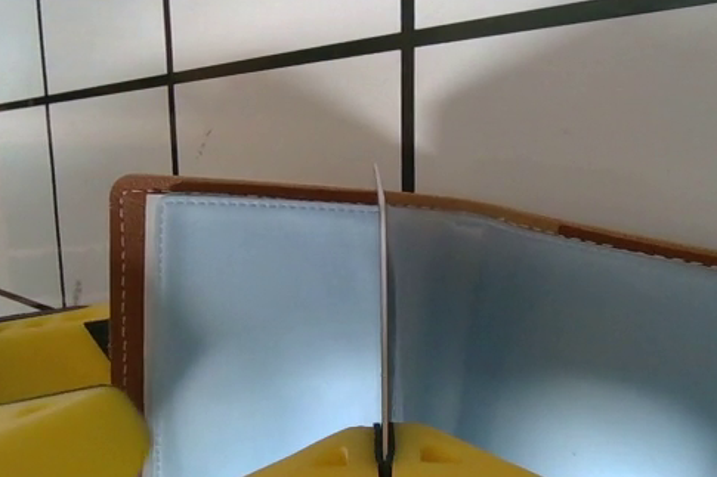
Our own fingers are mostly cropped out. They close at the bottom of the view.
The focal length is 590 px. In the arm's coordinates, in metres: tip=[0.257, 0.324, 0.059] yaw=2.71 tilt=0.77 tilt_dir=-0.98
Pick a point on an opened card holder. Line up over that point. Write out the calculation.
Opened card holder: pixel (493, 356)
Going straight down, the gripper lands at: (493, 398)
Gap right in the image: about -0.001 m
Gap up in the image: about 0.009 m
Image right, in the arm's axes = (cos(yaw), sin(yaw)) = (cos(2.71), sin(2.71)) = (-0.908, 0.418)
Image up, in the arm's axes = (-sin(yaw), cos(yaw)) = (-0.418, -0.908)
Move = gap right * image right + gap up * image up = -0.001 * (-0.908, 0.418) + 0.009 * (-0.418, -0.908) = (-0.003, -0.009) m
Target = tip + move = (0.257, 0.324) + (-0.003, -0.009) = (0.254, 0.315) m
Distance to move = sqrt((-0.003)^2 + (-0.009)^2) = 0.009 m
Lined up before the move (within 0.02 m)? 0.009 < 0.02, so yes
